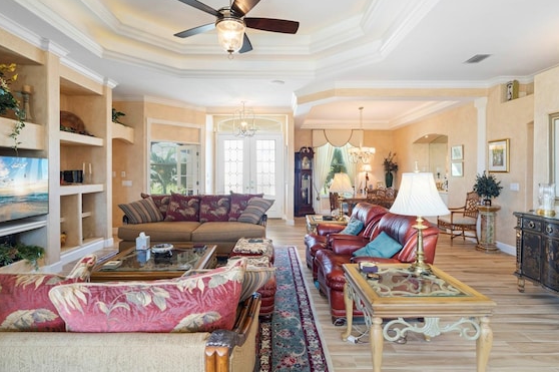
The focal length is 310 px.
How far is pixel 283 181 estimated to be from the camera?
807 cm

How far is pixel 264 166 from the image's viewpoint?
27.0 feet

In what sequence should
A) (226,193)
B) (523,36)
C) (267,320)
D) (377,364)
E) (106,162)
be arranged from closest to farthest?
(377,364)
(267,320)
(523,36)
(106,162)
(226,193)

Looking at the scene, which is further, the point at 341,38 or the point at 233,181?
the point at 233,181

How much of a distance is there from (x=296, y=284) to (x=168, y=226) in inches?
84.3

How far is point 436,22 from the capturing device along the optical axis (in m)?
3.28

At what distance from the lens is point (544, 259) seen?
10.3 feet

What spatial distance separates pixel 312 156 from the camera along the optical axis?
953 centimetres

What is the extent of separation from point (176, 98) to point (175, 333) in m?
6.44

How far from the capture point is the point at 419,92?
18.2ft

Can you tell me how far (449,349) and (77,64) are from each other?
18.8ft

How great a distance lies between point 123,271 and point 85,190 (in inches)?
114

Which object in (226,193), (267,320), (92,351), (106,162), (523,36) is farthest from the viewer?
(226,193)

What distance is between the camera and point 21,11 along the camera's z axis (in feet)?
10.1

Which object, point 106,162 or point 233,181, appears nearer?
point 106,162

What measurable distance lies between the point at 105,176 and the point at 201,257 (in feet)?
10.8

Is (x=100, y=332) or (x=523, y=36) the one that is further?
(x=523, y=36)

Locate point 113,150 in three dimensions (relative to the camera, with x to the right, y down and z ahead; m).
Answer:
(-3.59, -0.76, 6.58)

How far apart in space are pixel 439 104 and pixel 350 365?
6.32m

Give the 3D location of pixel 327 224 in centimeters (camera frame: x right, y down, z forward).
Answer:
(66, 53, 432)

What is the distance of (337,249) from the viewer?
3.22m

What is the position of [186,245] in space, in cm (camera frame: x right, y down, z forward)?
(-117, 74, 388)

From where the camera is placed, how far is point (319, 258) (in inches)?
127
